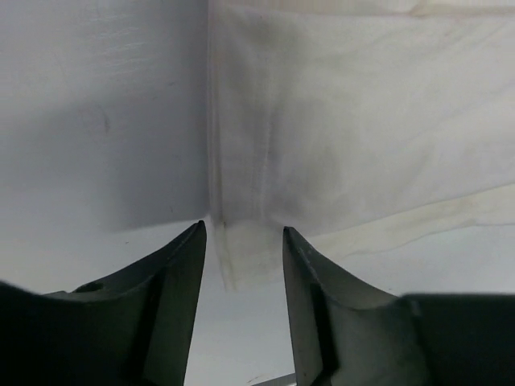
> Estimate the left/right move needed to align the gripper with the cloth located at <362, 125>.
Right 56 millimeters.
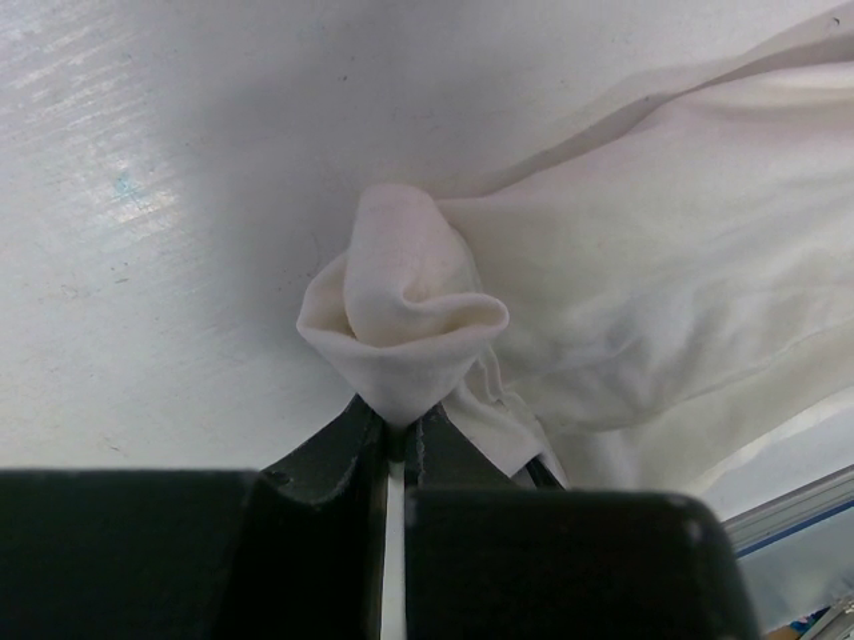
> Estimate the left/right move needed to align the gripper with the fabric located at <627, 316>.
Right 66 millimeters.
